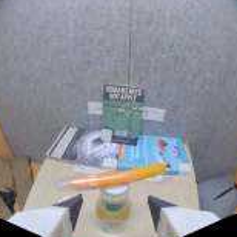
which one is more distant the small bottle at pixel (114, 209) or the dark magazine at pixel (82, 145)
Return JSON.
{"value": "dark magazine"}
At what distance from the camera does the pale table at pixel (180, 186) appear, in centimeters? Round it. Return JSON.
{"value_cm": 36}
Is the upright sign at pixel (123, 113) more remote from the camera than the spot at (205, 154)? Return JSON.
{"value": false}
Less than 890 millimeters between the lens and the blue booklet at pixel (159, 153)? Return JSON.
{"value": true}
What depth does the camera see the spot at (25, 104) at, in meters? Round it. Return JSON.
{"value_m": 0.55}
